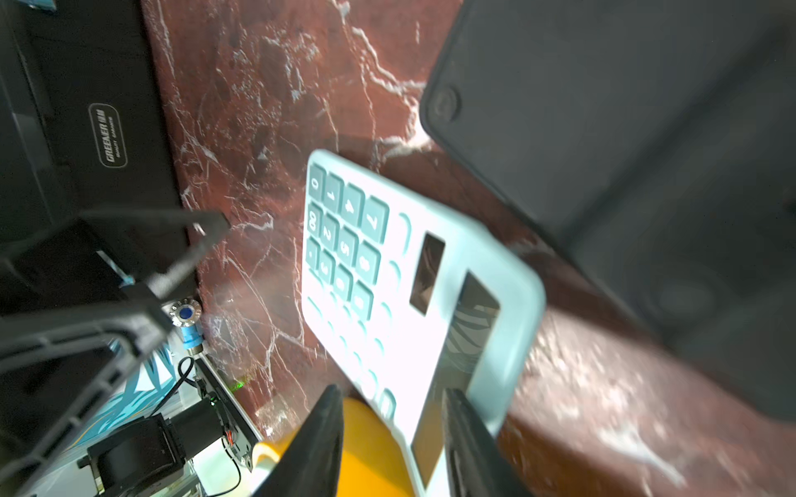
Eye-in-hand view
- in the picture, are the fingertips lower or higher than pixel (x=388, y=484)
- higher
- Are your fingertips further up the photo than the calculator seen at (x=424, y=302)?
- no
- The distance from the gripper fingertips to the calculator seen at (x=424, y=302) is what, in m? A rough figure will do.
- ~0.04 metres
